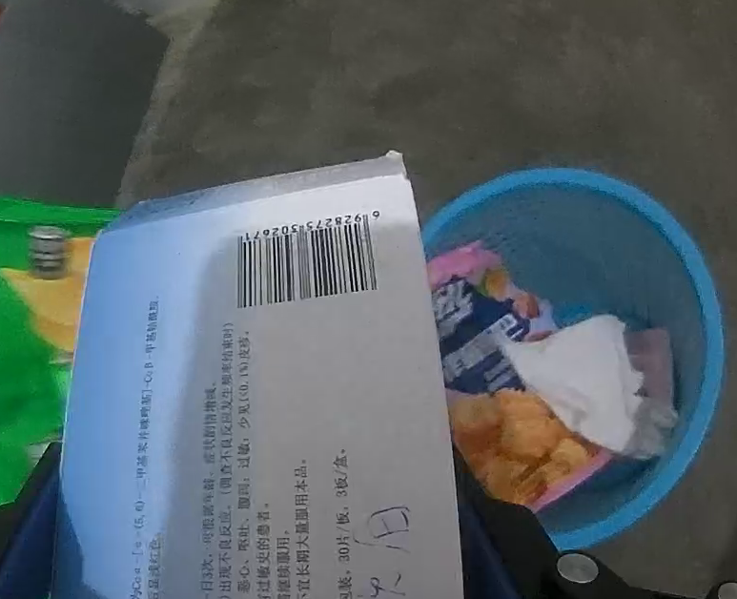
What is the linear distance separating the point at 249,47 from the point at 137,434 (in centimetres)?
102.2

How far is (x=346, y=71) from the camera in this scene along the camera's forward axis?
83.0 centimetres

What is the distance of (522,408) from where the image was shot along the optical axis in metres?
0.392

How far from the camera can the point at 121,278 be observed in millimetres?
111

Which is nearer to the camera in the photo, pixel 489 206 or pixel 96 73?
pixel 489 206

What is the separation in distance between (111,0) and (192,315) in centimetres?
139.6

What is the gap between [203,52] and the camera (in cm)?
106.8

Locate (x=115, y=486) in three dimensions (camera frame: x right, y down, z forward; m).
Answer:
(-0.042, 0.032, 0.090)

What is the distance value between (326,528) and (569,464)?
323 millimetres

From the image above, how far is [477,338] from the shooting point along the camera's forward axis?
42.0 centimetres

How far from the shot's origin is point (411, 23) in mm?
778

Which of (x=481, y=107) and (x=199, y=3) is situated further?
(x=199, y=3)

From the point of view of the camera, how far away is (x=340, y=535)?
84 mm

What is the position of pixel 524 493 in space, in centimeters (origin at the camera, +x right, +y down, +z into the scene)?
(10.3, 12.1, 35.4)

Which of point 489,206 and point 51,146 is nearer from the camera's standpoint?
point 489,206

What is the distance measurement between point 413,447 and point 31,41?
1326 millimetres

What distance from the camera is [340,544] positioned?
83 millimetres
